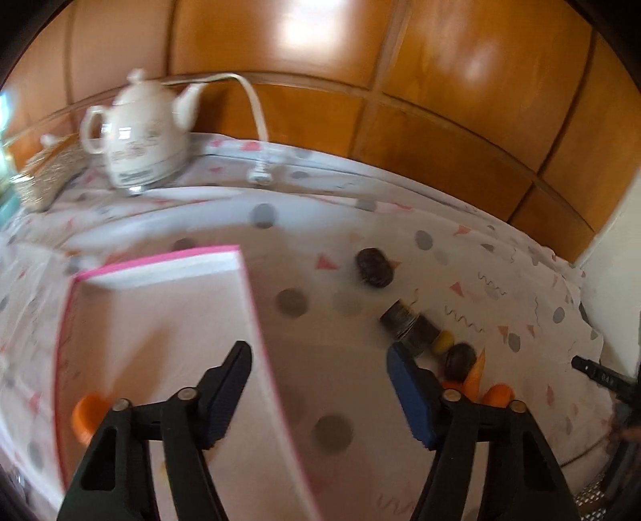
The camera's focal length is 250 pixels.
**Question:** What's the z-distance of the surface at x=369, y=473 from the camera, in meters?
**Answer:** Somewhere near 0.137 meters.

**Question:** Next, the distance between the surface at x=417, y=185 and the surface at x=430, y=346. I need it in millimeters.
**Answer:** Best guess: 299 millimeters.

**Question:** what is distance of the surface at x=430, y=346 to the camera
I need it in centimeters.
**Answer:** Estimated at 21.1 centimeters.

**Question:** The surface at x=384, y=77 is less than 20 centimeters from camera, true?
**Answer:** No

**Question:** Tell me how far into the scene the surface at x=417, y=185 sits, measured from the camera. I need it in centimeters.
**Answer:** Its depth is about 38.9 centimeters.

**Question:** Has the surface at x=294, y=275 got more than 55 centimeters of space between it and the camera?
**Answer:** No

